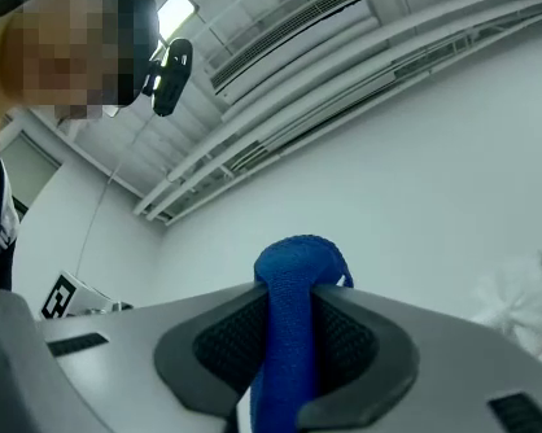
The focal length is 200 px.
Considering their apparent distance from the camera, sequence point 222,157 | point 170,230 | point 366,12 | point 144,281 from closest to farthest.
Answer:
1. point 366,12
2. point 222,157
3. point 144,281
4. point 170,230

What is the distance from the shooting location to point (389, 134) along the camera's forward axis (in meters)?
1.06

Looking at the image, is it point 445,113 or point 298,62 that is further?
point 298,62

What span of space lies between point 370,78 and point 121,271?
10.157 feet

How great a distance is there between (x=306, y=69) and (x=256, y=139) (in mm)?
667

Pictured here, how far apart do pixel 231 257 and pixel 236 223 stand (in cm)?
29.7

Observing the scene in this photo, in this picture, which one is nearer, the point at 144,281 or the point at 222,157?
the point at 222,157

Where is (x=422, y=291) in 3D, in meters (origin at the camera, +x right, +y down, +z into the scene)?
(0.582, 0.317, 0.631)

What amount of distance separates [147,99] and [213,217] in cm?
133.6

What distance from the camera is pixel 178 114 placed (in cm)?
168.1

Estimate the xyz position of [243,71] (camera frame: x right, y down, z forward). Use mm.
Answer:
(-221, -1002, 1149)

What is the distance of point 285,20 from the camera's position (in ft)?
3.01

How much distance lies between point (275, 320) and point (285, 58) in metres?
1.54

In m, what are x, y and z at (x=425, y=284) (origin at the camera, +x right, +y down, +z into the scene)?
(0.602, 0.294, 0.631)

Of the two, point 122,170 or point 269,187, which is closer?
point 269,187

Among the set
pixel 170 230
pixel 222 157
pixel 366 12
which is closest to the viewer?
pixel 366 12

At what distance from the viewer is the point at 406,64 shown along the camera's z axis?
97.4cm

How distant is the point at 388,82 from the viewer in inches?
44.03

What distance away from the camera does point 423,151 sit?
2.833 feet

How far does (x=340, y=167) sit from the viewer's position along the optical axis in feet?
3.98

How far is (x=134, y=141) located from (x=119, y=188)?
75.8 centimetres

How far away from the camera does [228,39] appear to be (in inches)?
44.95

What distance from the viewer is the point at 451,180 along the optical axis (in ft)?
2.31
